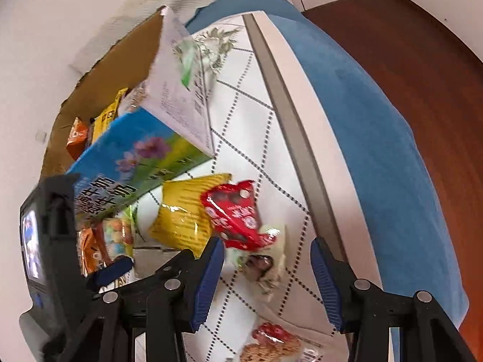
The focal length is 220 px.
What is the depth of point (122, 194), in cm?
22.2
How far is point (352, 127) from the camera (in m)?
0.169
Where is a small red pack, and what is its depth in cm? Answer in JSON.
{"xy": [229, 205], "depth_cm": 17.3}
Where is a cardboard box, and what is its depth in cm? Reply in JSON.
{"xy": [156, 142], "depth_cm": 16.5}
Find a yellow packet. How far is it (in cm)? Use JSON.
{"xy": [107, 117], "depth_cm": 27.0}
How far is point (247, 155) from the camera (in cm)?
19.7
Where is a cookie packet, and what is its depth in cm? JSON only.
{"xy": [274, 358], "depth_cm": 14.1}
